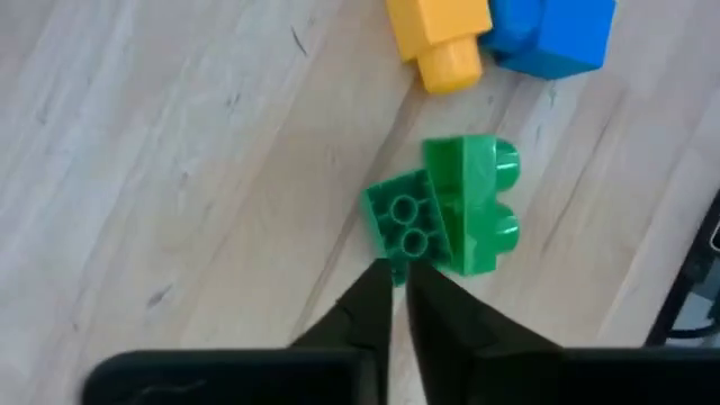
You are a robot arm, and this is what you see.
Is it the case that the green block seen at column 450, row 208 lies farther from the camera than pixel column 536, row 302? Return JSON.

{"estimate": false}

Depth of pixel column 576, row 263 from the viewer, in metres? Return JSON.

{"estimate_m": 0.220}

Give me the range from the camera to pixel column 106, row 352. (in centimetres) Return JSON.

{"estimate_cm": 15.3}

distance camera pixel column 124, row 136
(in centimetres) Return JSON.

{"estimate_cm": 14.5}

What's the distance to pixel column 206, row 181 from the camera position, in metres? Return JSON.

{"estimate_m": 0.156}

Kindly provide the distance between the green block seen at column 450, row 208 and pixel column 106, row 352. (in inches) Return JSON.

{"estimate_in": 6.3}

